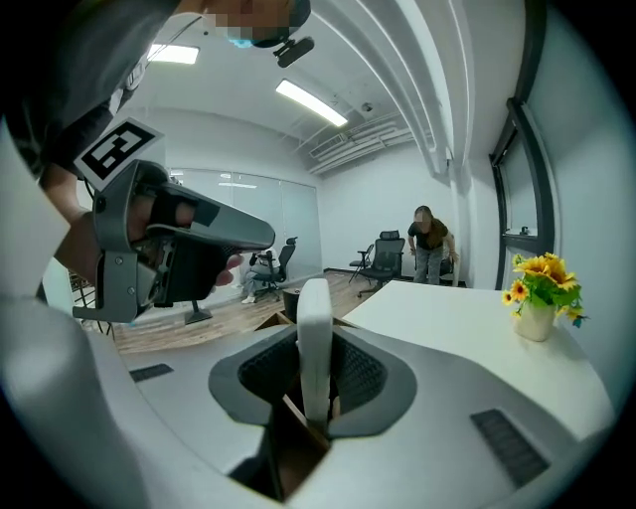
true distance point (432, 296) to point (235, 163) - 3.42 m
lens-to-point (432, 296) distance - 0.43 m
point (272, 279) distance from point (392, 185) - 2.97 m
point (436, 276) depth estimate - 1.67 m
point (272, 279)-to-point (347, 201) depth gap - 0.83 m
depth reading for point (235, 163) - 2.46 m
